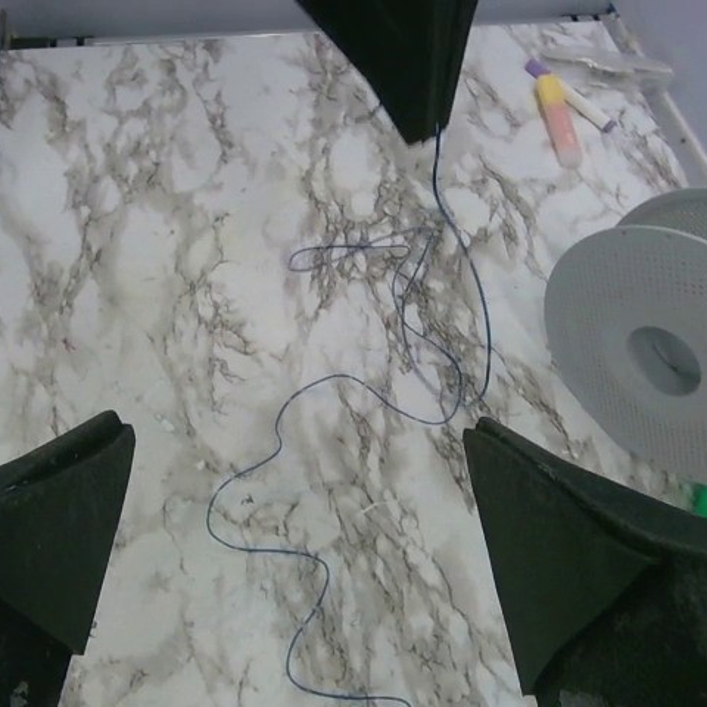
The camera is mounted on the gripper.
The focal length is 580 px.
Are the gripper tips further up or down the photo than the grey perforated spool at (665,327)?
The gripper tips are further down in the photo.
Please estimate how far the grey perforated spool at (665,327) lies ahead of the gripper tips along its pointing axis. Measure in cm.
17.5 centimeters from the fingertips.
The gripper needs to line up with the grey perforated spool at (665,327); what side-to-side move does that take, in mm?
234 millimeters right, more or less.
